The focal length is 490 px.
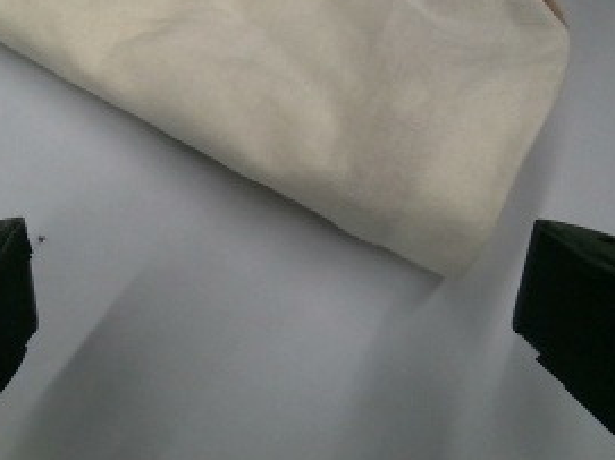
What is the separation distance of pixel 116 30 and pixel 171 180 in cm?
4.3

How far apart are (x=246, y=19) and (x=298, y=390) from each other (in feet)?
0.316

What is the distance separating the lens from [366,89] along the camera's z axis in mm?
115

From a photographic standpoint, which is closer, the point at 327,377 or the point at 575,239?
the point at 575,239

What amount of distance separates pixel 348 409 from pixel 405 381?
0.014 m

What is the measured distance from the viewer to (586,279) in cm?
8.0

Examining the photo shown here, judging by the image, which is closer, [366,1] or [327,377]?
[327,377]

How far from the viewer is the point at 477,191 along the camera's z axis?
0.342ft

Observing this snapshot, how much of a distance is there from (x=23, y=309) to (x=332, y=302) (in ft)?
0.218

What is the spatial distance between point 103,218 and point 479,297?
9.3 cm

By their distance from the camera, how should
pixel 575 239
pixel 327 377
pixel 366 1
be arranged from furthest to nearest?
pixel 366 1 → pixel 327 377 → pixel 575 239

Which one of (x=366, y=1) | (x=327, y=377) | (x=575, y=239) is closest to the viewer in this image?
(x=575, y=239)

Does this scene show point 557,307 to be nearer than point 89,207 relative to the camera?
Yes

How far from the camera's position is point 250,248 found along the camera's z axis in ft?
0.391

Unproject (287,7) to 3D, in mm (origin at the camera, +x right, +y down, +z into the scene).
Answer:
(-6, -60, 133)

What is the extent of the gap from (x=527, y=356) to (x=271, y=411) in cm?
6.1

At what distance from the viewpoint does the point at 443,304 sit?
0.122 metres

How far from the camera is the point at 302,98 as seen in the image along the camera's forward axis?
0.388 feet

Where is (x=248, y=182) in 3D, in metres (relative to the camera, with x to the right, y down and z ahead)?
(-0.016, -0.012, 0.128)

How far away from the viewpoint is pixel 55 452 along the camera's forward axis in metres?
0.091

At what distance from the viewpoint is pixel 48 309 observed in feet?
0.338

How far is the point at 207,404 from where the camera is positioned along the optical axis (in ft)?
0.332

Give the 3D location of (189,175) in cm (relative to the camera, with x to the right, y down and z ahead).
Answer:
(-3.1, -1.4, 12.5)
